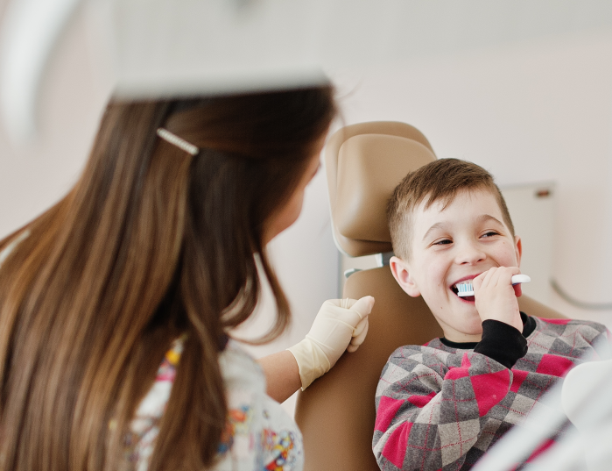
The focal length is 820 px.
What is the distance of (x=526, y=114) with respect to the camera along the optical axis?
7.56ft

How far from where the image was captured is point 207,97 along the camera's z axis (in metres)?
0.65

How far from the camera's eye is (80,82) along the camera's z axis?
5.89 feet

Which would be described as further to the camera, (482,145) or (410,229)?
(482,145)

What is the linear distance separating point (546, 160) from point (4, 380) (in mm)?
1951

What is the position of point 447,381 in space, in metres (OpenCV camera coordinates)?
(0.19, 0.20, 1.10)

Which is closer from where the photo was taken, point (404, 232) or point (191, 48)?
point (191, 48)

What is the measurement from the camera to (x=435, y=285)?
1.28 meters

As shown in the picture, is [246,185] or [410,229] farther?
[410,229]

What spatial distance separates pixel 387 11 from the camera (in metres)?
0.31

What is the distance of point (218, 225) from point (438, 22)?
369mm

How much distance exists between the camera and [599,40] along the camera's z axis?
2.32 meters

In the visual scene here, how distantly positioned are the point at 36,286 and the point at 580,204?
6.77ft

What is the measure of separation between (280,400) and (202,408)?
537 millimetres

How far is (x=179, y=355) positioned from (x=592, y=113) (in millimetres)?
2057

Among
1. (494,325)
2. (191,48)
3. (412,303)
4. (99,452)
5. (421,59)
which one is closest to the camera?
(191,48)

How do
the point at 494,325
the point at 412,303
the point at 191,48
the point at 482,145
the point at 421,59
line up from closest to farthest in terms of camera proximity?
the point at 191,48, the point at 421,59, the point at 494,325, the point at 412,303, the point at 482,145

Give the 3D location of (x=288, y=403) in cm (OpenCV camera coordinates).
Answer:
(-5, 45, 219)

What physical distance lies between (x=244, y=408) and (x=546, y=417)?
1.05 feet

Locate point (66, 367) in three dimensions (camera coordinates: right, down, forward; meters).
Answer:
(-0.19, 0.10, 0.63)

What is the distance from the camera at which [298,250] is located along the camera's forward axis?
2071 millimetres

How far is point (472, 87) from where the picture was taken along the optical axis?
222 cm

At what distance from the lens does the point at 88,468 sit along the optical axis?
62cm
